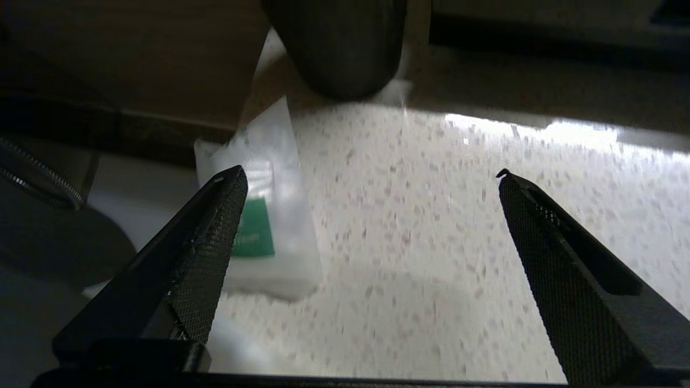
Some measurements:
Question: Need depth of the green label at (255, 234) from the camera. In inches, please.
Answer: 6.0 inches

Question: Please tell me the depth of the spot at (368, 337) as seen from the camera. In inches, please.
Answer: 6.4 inches

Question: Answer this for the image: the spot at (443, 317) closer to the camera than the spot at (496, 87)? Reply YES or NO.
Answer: YES

